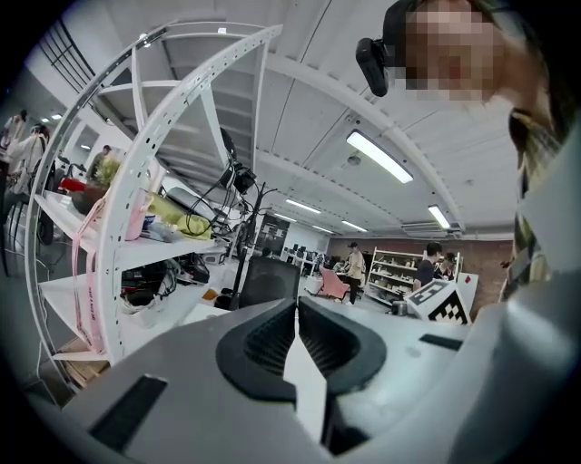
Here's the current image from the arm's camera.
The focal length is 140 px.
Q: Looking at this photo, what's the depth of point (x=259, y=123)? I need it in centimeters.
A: 196.0 cm.
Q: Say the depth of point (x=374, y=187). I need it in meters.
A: 2.784 m.
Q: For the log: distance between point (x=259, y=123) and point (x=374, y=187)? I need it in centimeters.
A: 270.4 cm.
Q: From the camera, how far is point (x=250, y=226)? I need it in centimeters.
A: 145.4 cm.
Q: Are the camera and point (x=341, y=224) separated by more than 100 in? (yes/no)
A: Yes.
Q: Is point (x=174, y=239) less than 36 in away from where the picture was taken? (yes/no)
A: Yes.
